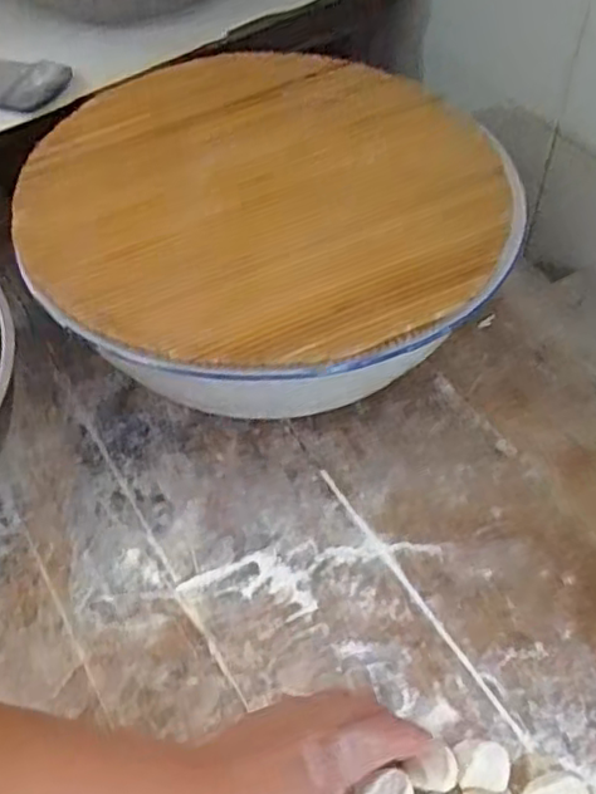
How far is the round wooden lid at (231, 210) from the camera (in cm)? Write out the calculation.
Opposite edges: (11, 210), (510, 210)
Physical span ~ 37.7 cm
Apparent span = 510 - 11 = 499 px
Focal length ~ 750 px
Distance from the camera = focal length * physical span / apparent span = 750 * 37.7 / 499 = 56.7 cm
